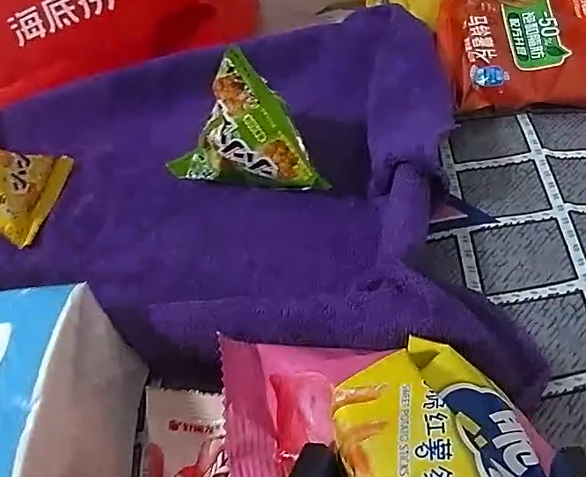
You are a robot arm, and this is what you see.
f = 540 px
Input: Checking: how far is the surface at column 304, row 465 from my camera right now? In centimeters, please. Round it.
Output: Somewhere near 10 centimeters.
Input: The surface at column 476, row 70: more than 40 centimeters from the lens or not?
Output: no
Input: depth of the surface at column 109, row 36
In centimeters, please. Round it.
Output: Around 35 centimeters.
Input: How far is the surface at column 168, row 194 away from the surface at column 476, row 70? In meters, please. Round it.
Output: About 0.17 meters apart.
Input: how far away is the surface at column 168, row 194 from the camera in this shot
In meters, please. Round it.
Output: Its depth is about 0.28 meters.
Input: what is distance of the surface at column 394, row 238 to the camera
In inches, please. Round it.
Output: Somewhere near 7 inches.
